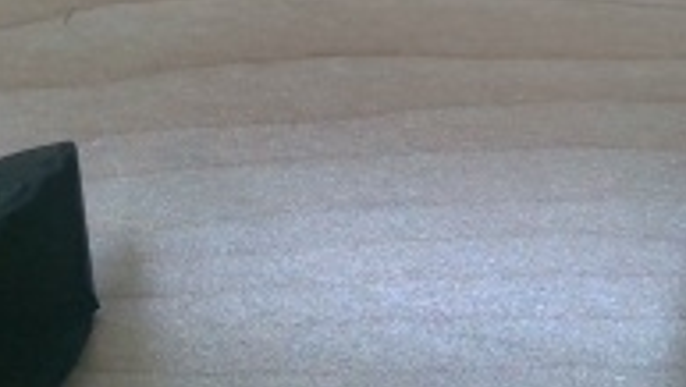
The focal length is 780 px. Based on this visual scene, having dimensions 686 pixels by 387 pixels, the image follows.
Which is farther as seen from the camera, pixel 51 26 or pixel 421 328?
pixel 51 26

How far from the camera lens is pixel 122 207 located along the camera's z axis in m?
0.107

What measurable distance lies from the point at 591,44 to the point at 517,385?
5.3 centimetres

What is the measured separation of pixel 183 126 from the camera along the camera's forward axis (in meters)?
0.112

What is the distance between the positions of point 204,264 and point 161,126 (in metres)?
0.022

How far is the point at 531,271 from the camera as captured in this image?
102mm

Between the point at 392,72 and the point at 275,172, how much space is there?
23 millimetres

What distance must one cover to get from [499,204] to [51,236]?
5.7 centimetres

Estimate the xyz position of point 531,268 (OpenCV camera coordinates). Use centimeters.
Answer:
(2.5, 1.0, 10.2)

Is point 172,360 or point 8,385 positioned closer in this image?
point 8,385

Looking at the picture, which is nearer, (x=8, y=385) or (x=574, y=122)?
(x=8, y=385)

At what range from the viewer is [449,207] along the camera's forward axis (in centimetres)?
10.6

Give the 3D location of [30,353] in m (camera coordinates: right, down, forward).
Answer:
(-0.030, 0.015, 0.077)

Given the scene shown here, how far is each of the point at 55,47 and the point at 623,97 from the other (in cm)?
8.6

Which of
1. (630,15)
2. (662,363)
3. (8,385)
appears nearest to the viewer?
(8,385)

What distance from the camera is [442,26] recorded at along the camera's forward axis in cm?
11.7

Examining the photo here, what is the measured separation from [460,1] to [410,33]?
1.0 cm

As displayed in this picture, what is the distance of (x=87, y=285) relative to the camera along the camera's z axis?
0.098 metres

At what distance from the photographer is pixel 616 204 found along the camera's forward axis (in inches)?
4.13

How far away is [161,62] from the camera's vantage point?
116 millimetres

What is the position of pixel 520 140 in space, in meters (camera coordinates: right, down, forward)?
(0.025, -0.008, 0.109)

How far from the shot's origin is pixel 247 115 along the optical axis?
0.368ft

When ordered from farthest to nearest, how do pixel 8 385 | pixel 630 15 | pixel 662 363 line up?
pixel 630 15 → pixel 662 363 → pixel 8 385
